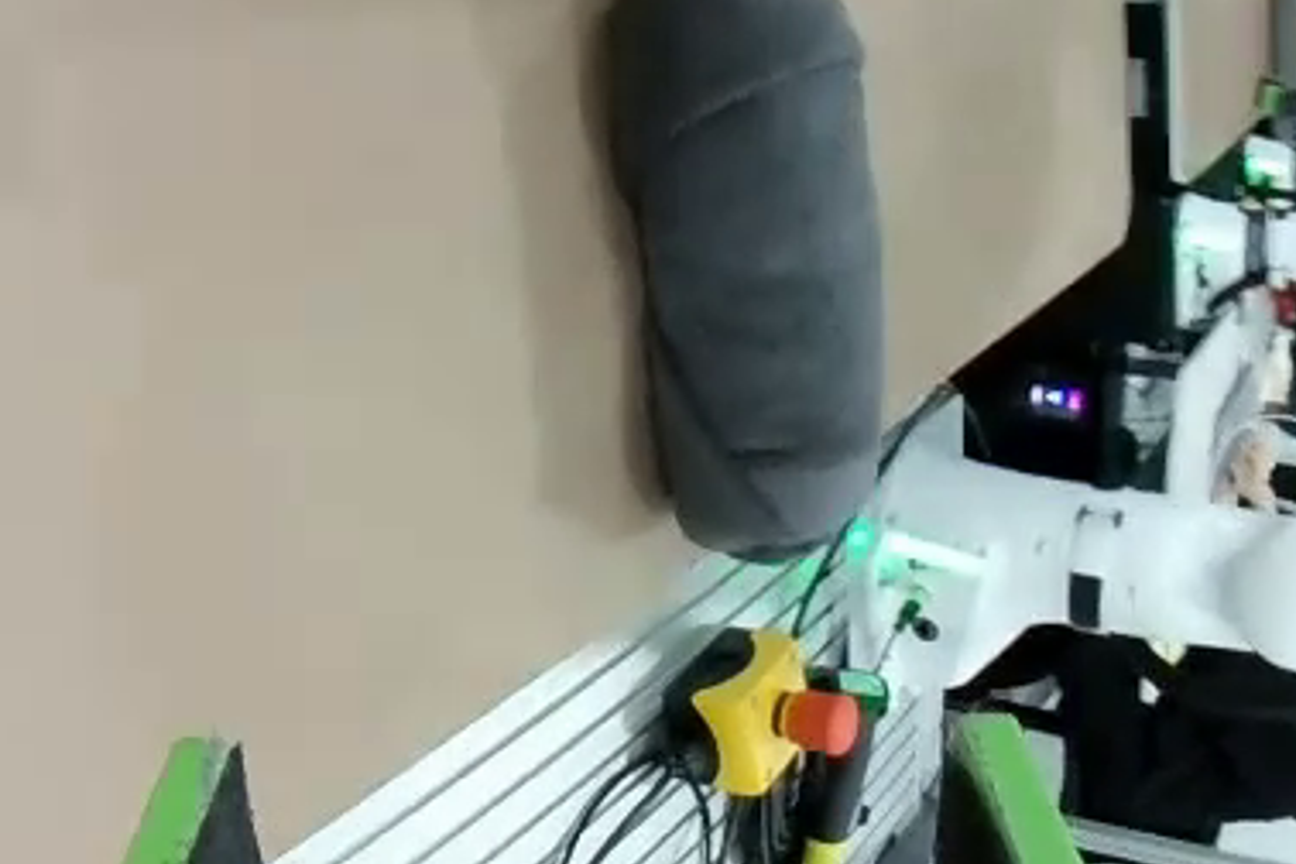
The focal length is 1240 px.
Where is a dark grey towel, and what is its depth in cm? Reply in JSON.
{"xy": [728, 42], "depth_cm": 35.2}
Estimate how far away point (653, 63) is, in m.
0.37
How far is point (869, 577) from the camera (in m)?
0.92
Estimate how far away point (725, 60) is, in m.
0.35
